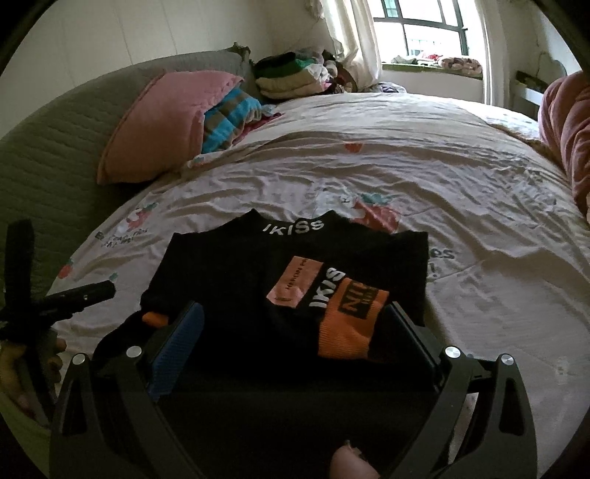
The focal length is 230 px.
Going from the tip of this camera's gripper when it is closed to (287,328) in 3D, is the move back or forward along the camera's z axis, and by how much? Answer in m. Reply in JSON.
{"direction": "forward", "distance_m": 0.081}

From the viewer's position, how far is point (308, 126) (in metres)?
0.80

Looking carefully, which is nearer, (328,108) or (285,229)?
(285,229)

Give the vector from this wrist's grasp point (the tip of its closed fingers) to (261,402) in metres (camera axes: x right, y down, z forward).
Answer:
(-0.026, 0.089, 0.014)

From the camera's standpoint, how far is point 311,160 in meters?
0.51

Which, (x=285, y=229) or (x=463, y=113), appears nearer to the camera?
(x=285, y=229)

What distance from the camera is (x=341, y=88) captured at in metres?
1.52

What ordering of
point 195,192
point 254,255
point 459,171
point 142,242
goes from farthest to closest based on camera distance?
1. point 195,192
2. point 142,242
3. point 459,171
4. point 254,255

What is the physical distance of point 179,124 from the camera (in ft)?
1.92

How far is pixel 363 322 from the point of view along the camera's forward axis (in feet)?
0.65

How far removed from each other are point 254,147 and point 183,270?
1.439 ft

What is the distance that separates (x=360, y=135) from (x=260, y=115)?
57.1 cm

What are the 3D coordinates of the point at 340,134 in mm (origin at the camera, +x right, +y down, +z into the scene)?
(137, -309, 588)

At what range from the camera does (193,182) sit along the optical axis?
1.913ft

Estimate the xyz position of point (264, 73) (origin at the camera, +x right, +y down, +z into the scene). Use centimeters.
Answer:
(-22.6, -133.8, 142.7)

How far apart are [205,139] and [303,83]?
1199 mm

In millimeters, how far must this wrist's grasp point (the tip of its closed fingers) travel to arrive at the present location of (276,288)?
131

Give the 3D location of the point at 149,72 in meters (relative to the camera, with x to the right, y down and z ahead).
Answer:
(-0.723, -0.851, 0.717)

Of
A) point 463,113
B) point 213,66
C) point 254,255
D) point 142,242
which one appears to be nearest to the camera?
point 254,255

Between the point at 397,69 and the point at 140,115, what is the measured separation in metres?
2.57

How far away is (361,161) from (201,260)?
1.243ft

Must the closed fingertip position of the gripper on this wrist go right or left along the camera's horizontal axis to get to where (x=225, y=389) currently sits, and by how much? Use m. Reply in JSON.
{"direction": "left", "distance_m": 0.064}

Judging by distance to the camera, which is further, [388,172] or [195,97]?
[195,97]

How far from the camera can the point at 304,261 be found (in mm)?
277

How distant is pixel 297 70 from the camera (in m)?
1.33

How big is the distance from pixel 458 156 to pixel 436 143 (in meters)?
0.10

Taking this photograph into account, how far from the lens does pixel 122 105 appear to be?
24.68 inches
